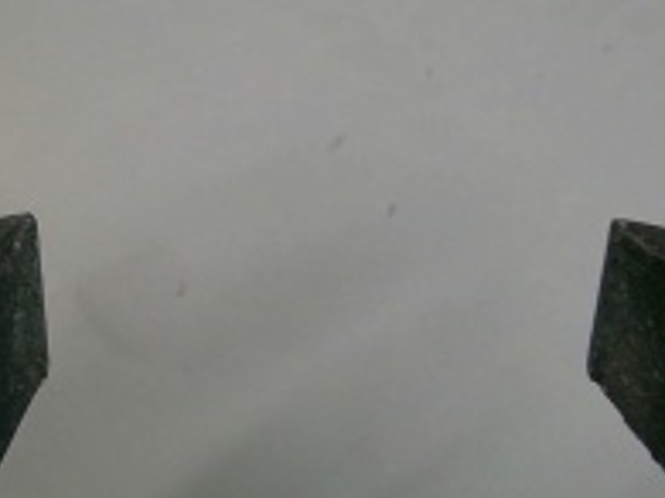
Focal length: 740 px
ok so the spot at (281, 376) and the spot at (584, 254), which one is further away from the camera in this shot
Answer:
spot at (584, 254)
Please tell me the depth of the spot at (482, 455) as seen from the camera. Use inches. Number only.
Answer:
5.6
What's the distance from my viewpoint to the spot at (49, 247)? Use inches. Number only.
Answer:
6.0
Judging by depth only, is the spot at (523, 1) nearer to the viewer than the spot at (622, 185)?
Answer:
no
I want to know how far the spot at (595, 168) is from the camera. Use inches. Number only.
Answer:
7.3
